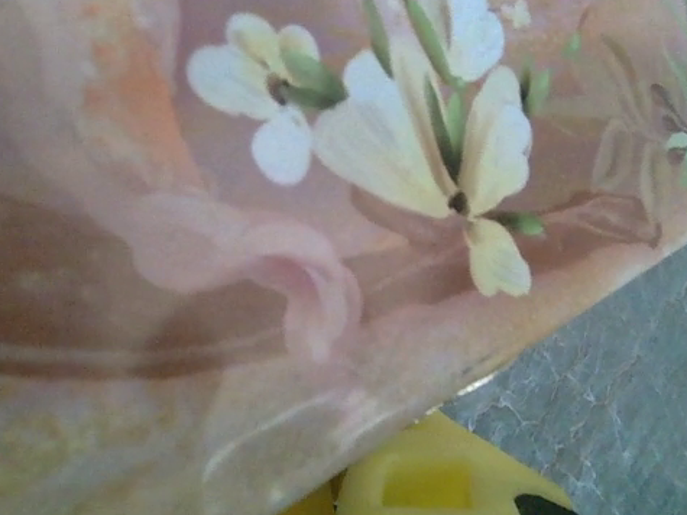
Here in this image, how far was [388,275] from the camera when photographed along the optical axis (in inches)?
2.50

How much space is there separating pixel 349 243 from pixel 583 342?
0.177 meters

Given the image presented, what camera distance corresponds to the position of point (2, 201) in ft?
0.146

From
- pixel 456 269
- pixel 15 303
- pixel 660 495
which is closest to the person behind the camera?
pixel 15 303

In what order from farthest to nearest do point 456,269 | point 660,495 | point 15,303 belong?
point 660,495
point 456,269
point 15,303

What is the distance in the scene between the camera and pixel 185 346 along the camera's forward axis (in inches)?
2.04

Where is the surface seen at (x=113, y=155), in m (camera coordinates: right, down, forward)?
(-0.020, -0.009, 0.049)

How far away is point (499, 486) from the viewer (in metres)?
0.064

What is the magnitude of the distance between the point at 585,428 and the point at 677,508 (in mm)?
75

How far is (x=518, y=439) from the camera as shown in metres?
0.188

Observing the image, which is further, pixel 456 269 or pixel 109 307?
pixel 456 269

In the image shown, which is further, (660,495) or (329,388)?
(660,495)

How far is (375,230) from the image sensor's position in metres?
0.063

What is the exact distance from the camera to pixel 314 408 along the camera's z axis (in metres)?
0.058

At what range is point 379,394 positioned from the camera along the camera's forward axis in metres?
0.063

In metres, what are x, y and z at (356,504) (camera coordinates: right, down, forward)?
(0.001, 0.025, 0.058)

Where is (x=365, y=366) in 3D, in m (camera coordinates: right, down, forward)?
(0.002, 0.012, 0.062)

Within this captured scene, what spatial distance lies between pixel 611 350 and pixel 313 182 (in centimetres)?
19.8

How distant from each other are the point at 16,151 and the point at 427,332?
0.149 ft

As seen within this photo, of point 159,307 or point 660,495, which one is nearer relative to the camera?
point 159,307

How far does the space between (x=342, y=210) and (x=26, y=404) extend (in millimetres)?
34

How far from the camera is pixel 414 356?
0.066 meters

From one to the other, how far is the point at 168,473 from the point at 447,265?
37 millimetres
